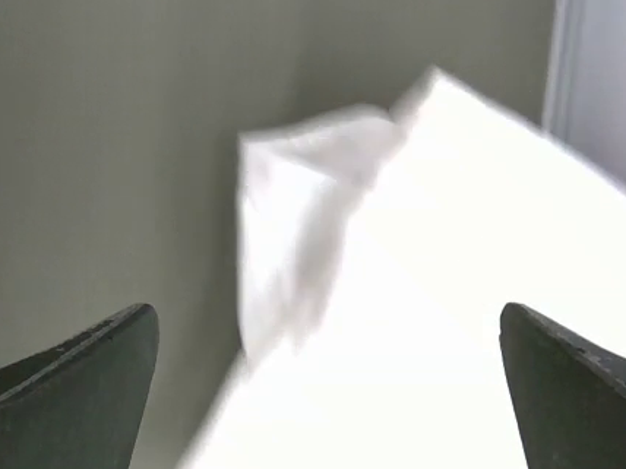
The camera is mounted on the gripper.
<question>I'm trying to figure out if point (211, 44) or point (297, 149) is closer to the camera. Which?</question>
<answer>point (297, 149)</answer>
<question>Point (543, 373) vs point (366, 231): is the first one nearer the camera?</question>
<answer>yes</answer>
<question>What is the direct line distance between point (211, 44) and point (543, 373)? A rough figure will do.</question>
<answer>approx. 24 centimeters</answer>
